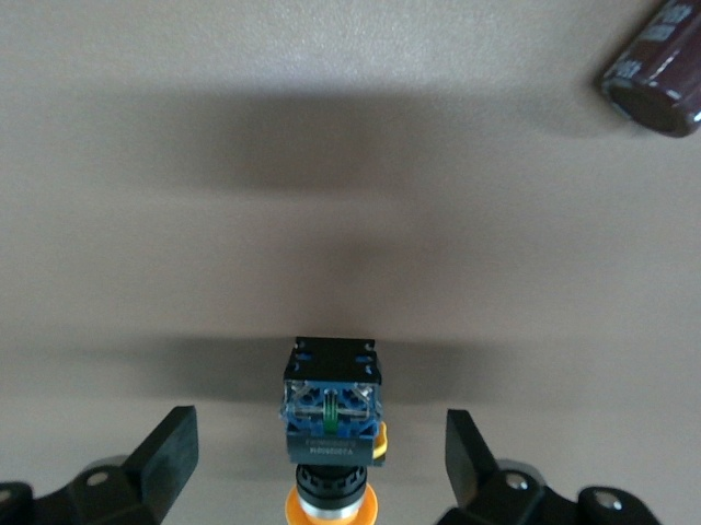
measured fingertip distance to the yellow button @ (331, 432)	11 mm
